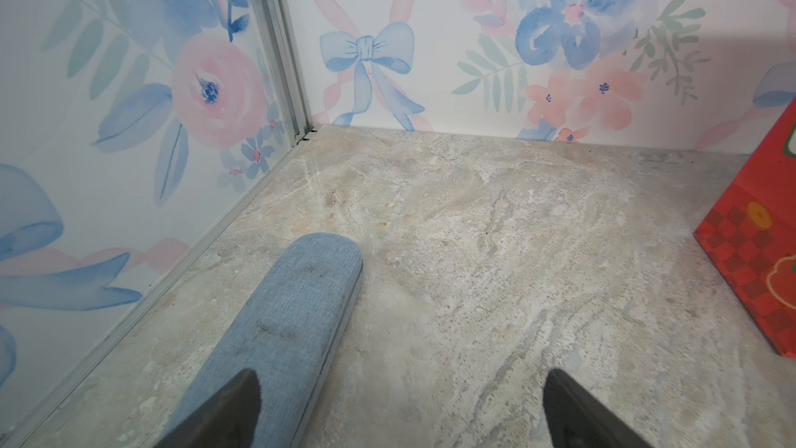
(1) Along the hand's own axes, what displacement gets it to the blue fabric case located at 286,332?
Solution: Left by 6.7 centimetres, then down by 4.7 centimetres, then forward by 6.5 centimetres
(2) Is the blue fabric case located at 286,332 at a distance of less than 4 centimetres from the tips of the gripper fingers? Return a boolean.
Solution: False
